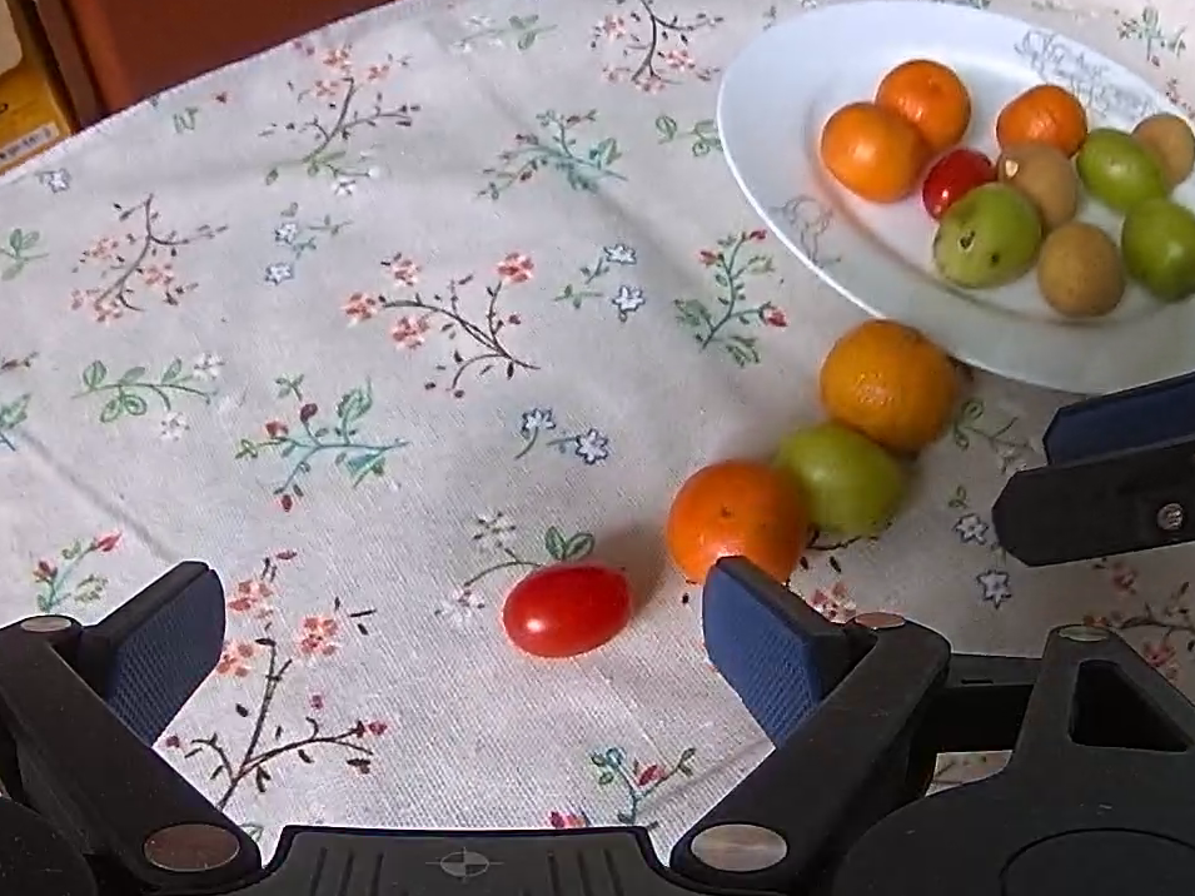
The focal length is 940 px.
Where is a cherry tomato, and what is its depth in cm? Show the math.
Location: (567, 610)
Endpoints: (502, 611), (632, 611)
Apparent span = 632 - 502 = 130 px
Physical span ≈ 2.7 cm
Depth = focal length * physical span / apparent span = 940 * 2.7 / 130 = 19.5 cm
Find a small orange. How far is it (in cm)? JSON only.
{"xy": [736, 519], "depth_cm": 18.5}
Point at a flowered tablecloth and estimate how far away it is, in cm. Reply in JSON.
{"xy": [342, 300], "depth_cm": 27.0}
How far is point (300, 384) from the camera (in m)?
0.250
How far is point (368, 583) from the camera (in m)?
0.208
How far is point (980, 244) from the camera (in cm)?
22.7
